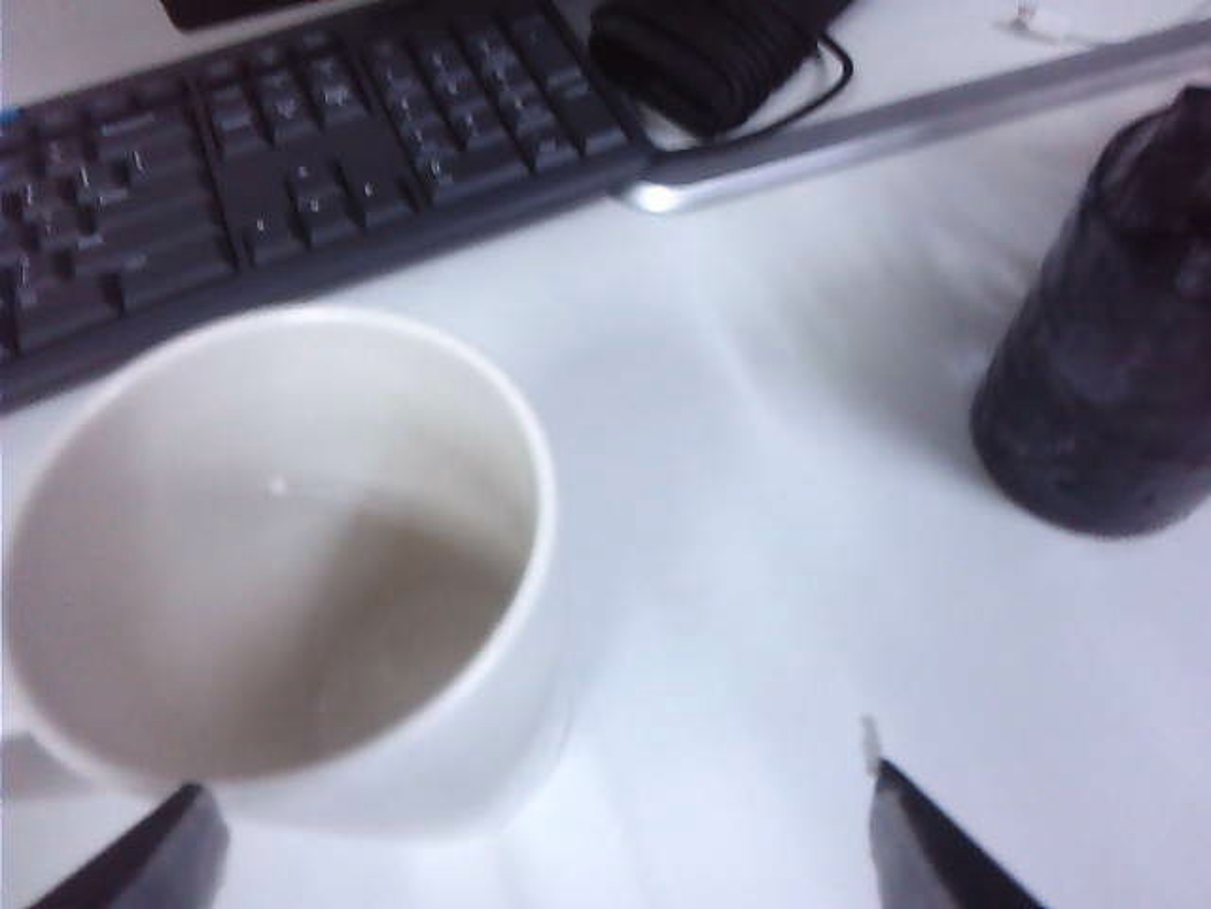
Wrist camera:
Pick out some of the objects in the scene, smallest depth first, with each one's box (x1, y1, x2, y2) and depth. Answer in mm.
1. white mug: [4, 307, 564, 835]; 199 mm
2. black cylindrical object: [971, 87, 1211, 536]; 221 mm
3. black computer keyboard: [0, 0, 651, 409]; 303 mm
4. black cable bundle: [590, 0, 853, 138]; 325 mm

